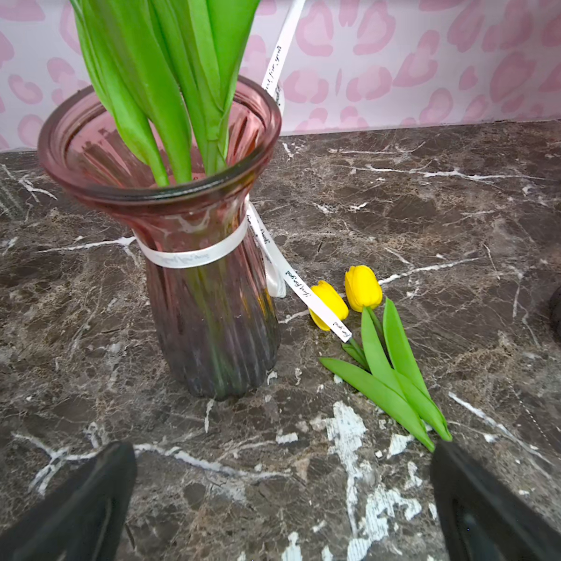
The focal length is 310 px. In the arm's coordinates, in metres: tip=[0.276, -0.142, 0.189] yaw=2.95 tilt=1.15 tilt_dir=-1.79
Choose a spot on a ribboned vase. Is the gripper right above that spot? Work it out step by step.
Ribboned vase: at (212, 311)
Going straight down, the gripper lands at: (264, 511)
Error right in the image ≈ -0.038 m
Error up in the image ≈ 0.083 m
Image right, in the arm's axes = (cos(yaw), sin(yaw)) = (cos(2.95), sin(2.95)) = (-0.982, 0.190)
Image up, in the arm's axes = (-sin(yaw), cos(yaw)) = (-0.190, -0.982)
Move = error right × image right + error up × image up = -0.038 × (-0.982, 0.190) + 0.083 × (-0.190, -0.982) = (0.022, -0.089) m
Goal = tip + move = (0.276, -0.142) + (0.022, -0.089) = (0.298, -0.231) m
Distance to move = √(0.022² + (-0.089)²) = 0.092 m
Lined up (within 0.02 m)? 0.092 ≥ 0.02, so no
